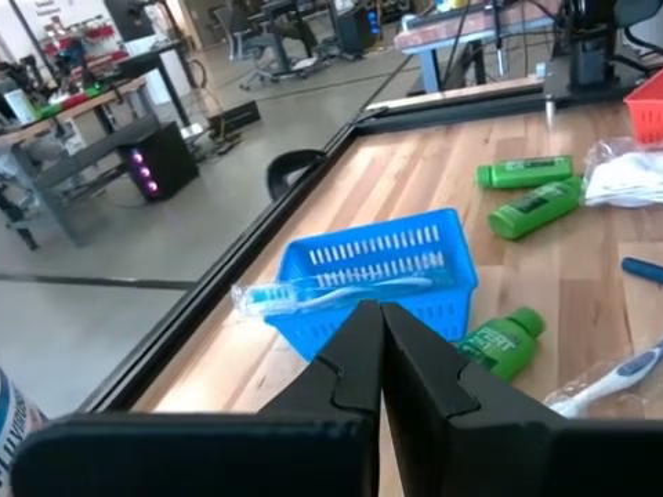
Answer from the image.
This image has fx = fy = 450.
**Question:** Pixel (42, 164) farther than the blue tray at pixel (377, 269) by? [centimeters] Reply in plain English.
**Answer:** 286.9 cm more distance.

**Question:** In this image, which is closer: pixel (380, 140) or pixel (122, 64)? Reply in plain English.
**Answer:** Closer: pixel (380, 140)

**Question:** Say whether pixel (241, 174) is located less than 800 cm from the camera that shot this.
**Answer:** yep

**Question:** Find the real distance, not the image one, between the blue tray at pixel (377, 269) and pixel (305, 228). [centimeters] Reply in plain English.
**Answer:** Close to 17.7 cm.

